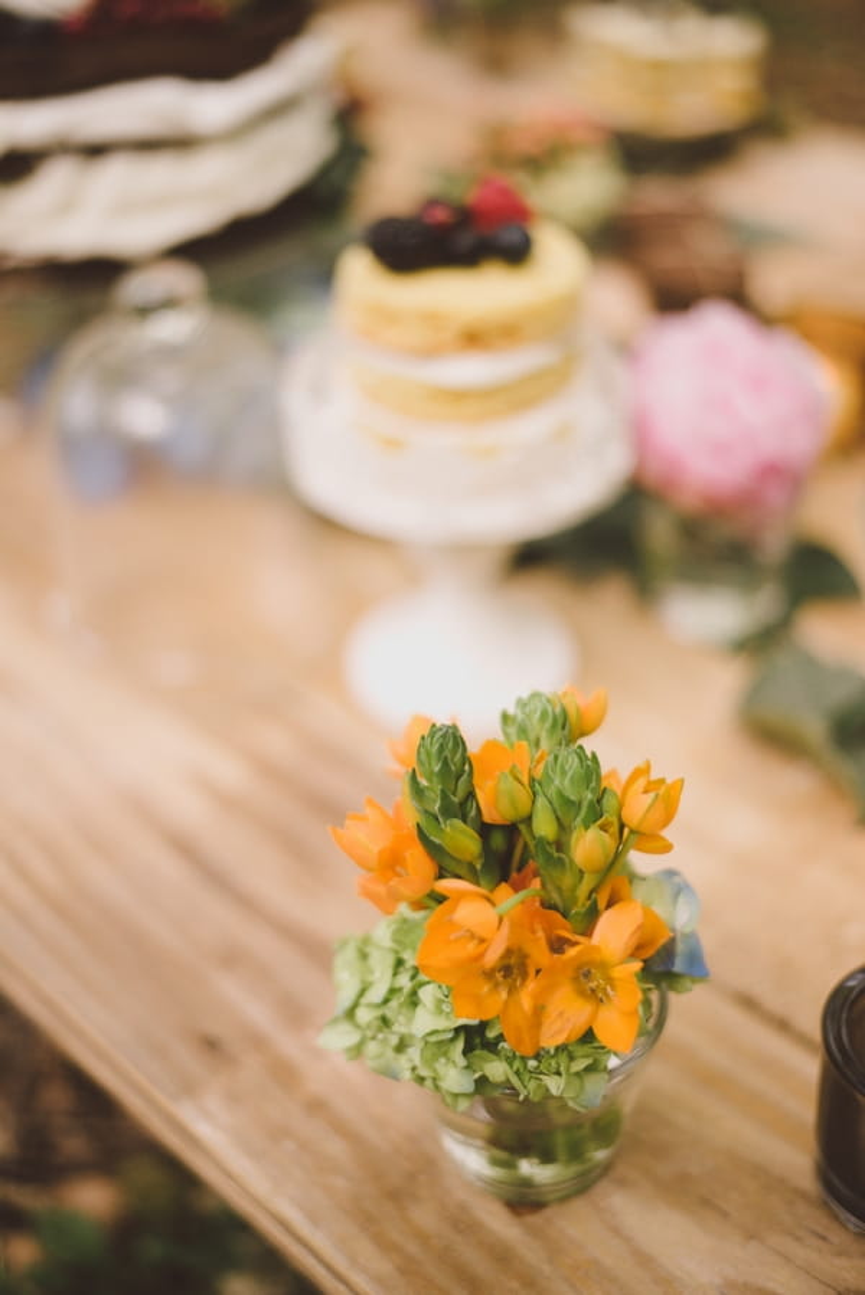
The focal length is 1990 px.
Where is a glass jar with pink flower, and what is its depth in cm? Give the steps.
Position in the image: (721, 467)
Edges: (715, 643), (730, 303)
Size in the image = sqrt((730 - 715)^2 + (643 - 303)^2) = 340 px
True size: about 15.1 cm
Distance from the camera = focal length * true size / size in the image = 1990 * 15.1 / 340 = 88.4 cm
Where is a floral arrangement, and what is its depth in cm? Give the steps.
Position in the image: (512, 912)
Edges: (454, 1108), (575, 690)
Size in the image = sqrt((575 - 454)^2 + (1108 - 690)^2) = 435 px
True size: about 12.9 cm
Distance from the camera = focal length * true size / size in the image = 1990 * 12.9 / 435 = 59.0 cm
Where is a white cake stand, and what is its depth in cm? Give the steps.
Position in the image: (456, 532)
Edges: (450, 425), (467, 733)
Size in the image = sqrt((467 - 450)^2 + (733 - 425)^2) = 308 px
True size: about 13.2 cm
Distance from the camera = focal length * true size / size in the image = 1990 * 13.2 / 308 = 85.3 cm
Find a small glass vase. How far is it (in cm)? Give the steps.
Position in the image: (548, 1131)
Edges: (467, 1177), (663, 1024)
Size in the image = sqrt((663 - 467)^2 + (1177 - 1024)^2) = 249 px
True size: about 8.0 cm
Distance from the camera = focal length * true size / size in the image = 1990 * 8.0 / 249 = 63.9 cm
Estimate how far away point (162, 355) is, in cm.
95.3
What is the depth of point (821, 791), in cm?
82.6
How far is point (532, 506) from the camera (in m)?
0.810
